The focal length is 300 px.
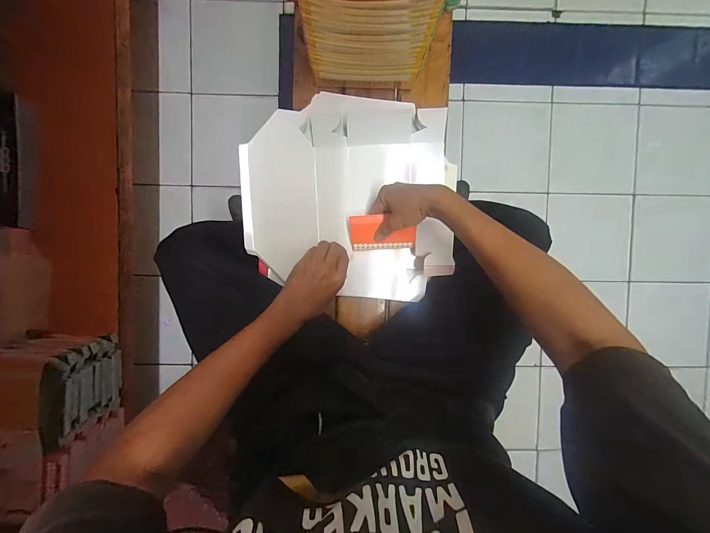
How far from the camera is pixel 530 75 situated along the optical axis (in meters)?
1.071

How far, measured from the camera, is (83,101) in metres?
0.789

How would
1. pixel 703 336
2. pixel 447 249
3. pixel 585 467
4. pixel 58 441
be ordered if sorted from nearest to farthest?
pixel 585 467 < pixel 447 249 < pixel 58 441 < pixel 703 336

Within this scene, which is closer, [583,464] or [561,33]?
[583,464]

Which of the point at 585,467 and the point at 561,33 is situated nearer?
the point at 585,467

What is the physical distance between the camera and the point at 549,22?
3.177 feet

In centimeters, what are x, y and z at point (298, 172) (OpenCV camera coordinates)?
(-9.6, -16.0, 50.6)

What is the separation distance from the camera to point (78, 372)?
603 millimetres

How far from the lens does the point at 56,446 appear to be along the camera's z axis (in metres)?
0.568

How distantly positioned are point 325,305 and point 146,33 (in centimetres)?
105.6

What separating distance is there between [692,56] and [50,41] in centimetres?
189.9

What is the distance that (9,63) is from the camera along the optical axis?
25.24 inches

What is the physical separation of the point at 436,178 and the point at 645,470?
0.435 m

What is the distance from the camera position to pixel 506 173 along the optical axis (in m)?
1.087

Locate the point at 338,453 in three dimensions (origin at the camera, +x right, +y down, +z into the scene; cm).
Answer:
(-1.9, 21.6, 34.5)

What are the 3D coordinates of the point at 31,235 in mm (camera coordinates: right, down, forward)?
(-775, -74, 714)

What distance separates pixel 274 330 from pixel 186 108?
3.005 ft

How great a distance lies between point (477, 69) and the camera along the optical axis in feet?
3.642

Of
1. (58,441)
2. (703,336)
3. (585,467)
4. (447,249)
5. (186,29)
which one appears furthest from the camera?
(703,336)

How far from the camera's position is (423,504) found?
0.285 m

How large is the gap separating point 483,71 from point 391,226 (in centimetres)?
101.8

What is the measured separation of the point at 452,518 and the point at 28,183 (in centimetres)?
103.4

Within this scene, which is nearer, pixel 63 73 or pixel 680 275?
pixel 63 73
